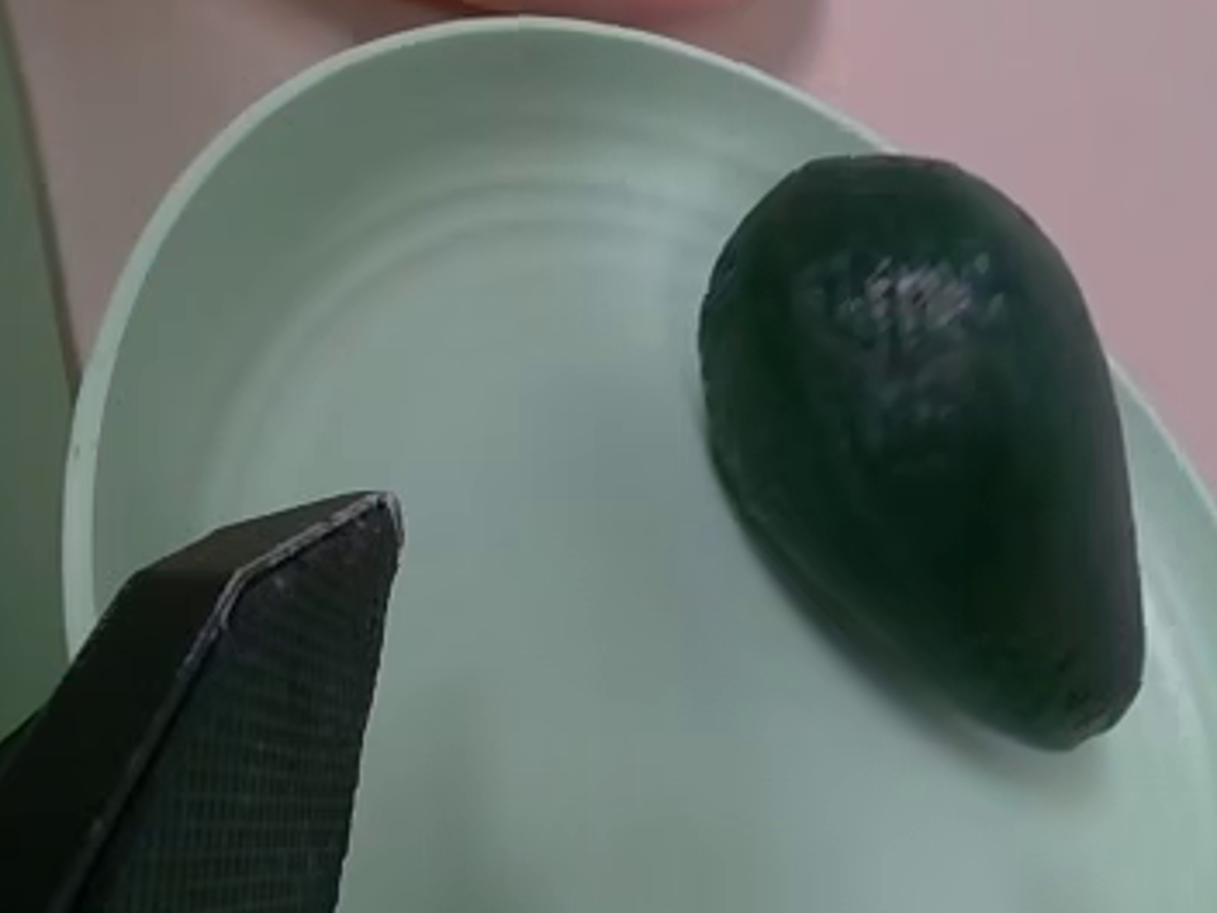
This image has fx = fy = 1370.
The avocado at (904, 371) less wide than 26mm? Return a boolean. false
